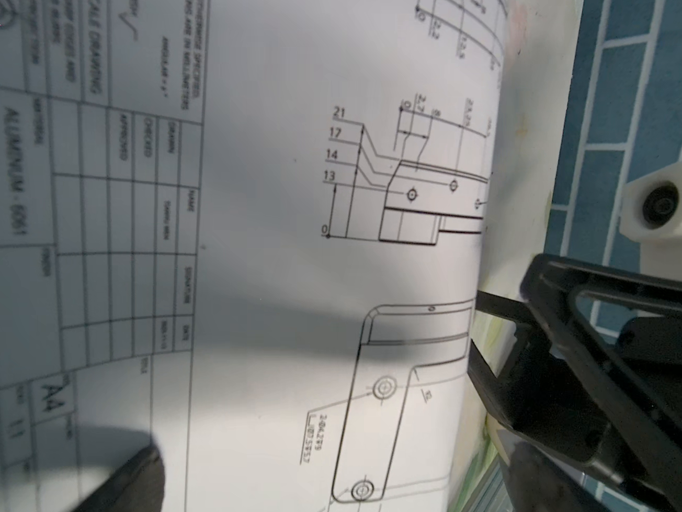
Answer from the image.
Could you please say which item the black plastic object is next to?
The black plastic object is next to the sheet with the printed technical drawing.
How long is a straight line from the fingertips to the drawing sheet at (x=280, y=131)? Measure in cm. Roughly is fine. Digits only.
8
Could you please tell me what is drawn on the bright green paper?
The paper is white, with technical drawings.
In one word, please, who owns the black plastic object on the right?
Unknown
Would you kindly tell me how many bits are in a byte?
Eight bits
